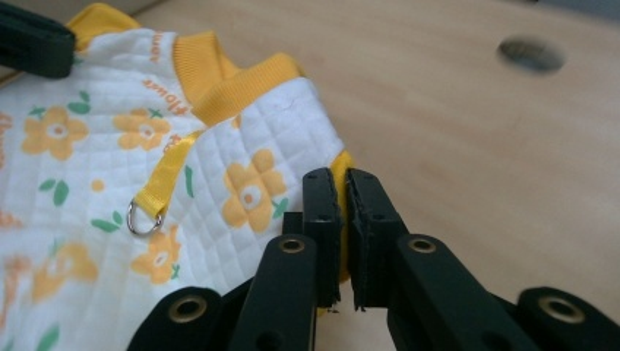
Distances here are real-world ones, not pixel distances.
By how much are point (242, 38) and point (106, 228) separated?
0.196 m

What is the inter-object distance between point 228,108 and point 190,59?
5.0cm

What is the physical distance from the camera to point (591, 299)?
5.63 inches

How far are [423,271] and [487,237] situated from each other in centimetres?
12.4

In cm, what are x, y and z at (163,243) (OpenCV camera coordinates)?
(-6.7, 3.1, 14.5)

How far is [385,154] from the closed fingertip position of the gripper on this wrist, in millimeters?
94

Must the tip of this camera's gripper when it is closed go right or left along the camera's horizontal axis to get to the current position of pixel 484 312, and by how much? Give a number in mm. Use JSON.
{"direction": "right", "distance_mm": 19}

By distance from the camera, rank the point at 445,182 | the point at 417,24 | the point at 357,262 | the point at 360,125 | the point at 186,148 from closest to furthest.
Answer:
the point at 357,262 < the point at 186,148 < the point at 445,182 < the point at 360,125 < the point at 417,24

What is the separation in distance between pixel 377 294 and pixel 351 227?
1.8 centimetres

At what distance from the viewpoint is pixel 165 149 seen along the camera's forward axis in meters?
0.170

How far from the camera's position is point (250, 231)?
0.107 meters

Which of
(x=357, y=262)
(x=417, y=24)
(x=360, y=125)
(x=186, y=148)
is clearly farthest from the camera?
(x=417, y=24)

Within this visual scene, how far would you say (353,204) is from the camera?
0.087 meters

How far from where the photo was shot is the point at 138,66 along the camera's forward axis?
185 millimetres

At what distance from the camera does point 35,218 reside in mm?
148

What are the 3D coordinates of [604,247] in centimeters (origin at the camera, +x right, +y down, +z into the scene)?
(14.7, 3.6, 15.7)

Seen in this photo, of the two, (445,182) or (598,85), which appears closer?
(445,182)

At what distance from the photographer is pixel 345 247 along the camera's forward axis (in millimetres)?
89

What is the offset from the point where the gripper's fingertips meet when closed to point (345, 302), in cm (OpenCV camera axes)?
(0.8, 5.1, 3.3)

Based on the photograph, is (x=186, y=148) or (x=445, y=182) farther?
(x=445, y=182)

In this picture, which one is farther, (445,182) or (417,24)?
(417,24)

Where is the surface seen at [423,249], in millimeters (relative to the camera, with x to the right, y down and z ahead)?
(24, 16, 68)

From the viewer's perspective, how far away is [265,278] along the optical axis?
60 millimetres

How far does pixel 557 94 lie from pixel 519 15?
11.0 cm

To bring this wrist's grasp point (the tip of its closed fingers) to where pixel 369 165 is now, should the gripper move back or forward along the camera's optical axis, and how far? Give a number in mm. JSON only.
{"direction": "forward", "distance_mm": 79}

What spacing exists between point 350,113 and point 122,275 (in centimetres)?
16.1

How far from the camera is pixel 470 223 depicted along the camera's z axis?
16.7 cm
